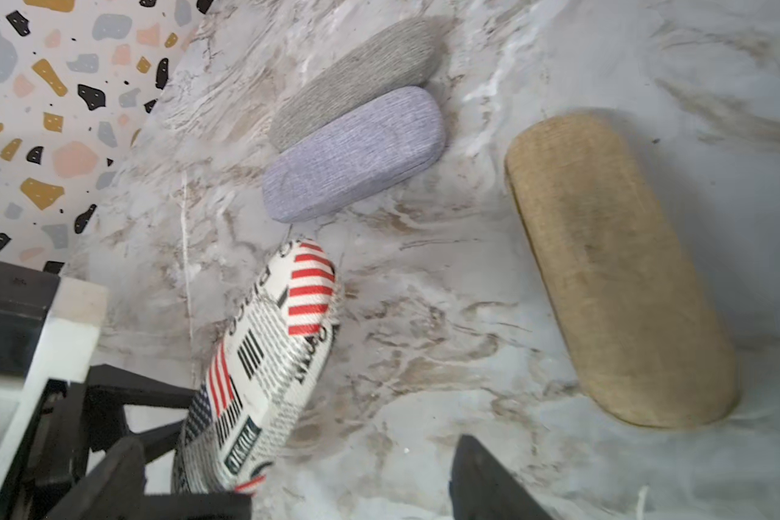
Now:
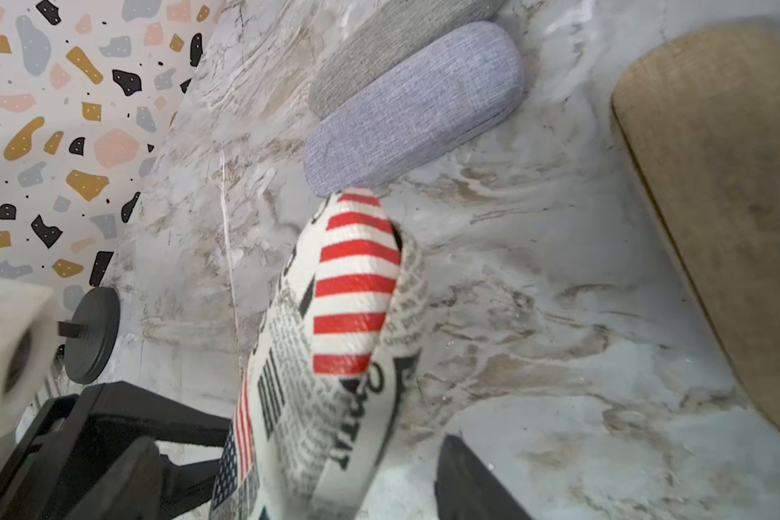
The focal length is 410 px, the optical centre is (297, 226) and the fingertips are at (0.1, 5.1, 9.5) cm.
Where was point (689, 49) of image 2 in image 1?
[556, 128]
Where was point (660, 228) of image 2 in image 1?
[533, 259]
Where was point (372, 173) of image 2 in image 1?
[322, 202]
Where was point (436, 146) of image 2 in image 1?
[375, 184]
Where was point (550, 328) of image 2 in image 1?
[456, 336]
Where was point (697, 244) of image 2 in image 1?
[553, 272]
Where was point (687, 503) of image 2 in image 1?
[545, 468]
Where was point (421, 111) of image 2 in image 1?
[364, 154]
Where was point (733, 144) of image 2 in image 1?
[578, 200]
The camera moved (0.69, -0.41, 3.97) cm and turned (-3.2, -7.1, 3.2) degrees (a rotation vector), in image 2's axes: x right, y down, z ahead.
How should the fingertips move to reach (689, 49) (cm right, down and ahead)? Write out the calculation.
Match in image 1: (556, 128)
Lens distortion: small
Corrected for the turn = (556, 128) rotated by (3.2, 7.1, -3.2) degrees = (631, 75)
Disparity in x = 631 − 689 = -58 px
Pixels from centre = 631 − 297 = 334 px
Depth = (focal length × move right − pixels from centre × move ahead) / disparity = (410 × 0.69 − 334 × 3.97) / (-58) = (282.9 − 1325.98) / (-58) = -1043.08 / (-58) = 18.0 cm
Right of the camera ≈ 17.3 cm
Down from the camera ≈ -7.3 cm
Offset = (right, down, depth) − fingertips = (17.3, -7.3, 18.0) − (0.1, 5.1, 9.5) = (17.2, -12.4, 8.5) cm
Between the fingers? no
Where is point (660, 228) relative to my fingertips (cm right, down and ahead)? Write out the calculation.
Match in image 1: (533, 259)
Lens distortion: small
Corrected for the turn = (533, 259) rotated by (3.2, 7.1, -3.2) degrees = (607, 222)
Disparity in x = 607 − 660 = -53 px
Pixels from centre = 607 − 297 = 310 px
Depth = (focal length × move right − pixels from centre × move ahead) / disparity = (410 × 0.69 − 310 × 3.97) / (-53) = (282.9 − 1230.7) / (-53) = -947.8 / (-53) = 17.9 cm
Right of the camera = (x − centre x) × depth / focal length = (660 − 297) × 17.9 / 410 = 15.8 cm
Down from the camera = (y − centre y) × depth / focal length = (228 − 226) × 17.9 / 410 = 0.1 cm
Offset = (right, down, depth) − fingertips = (15.8, 0.1, 17.9) − (0.1, 5.1, 9.5) = (15.7, -5.0, 8.4) cm
Between the fingers? no
